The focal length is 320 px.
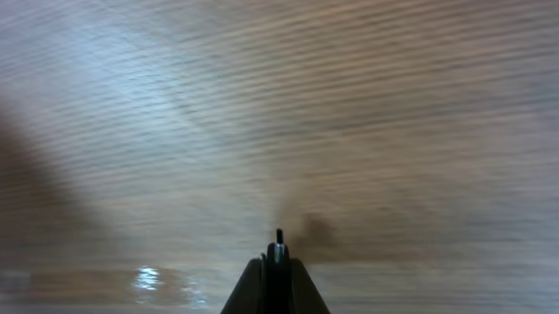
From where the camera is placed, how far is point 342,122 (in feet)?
0.294

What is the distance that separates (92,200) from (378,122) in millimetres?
104

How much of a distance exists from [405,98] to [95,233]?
119mm

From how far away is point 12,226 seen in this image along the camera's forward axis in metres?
0.129

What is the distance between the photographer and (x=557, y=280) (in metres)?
0.086

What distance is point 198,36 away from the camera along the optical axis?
9.3 cm

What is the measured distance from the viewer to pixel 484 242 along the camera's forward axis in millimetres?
88

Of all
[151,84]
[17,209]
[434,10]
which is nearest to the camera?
[434,10]

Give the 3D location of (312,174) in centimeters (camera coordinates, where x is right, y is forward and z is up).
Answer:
(1.0, 9.5, -0.5)

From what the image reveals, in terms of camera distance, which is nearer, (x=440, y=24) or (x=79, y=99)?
(x=440, y=24)

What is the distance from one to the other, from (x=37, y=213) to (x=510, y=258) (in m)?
0.165

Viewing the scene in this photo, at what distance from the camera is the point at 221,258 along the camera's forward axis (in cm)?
10.9

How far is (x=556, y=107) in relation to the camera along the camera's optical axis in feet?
0.253

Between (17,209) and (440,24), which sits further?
(17,209)

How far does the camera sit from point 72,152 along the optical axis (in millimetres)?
113

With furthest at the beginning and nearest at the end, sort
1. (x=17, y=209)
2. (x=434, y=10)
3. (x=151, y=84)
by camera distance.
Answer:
(x=17, y=209) > (x=151, y=84) > (x=434, y=10)

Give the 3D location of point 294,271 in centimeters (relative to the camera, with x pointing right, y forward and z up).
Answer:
(0.4, 8.2, -3.0)

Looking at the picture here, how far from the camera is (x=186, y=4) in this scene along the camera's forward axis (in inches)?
3.62

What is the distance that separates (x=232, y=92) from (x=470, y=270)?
87 mm

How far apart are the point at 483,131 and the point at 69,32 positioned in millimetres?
128

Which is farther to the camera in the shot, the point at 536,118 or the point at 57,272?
the point at 57,272

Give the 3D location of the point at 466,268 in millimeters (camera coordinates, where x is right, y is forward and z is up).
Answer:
(54, 91, -32)

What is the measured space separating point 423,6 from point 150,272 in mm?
123
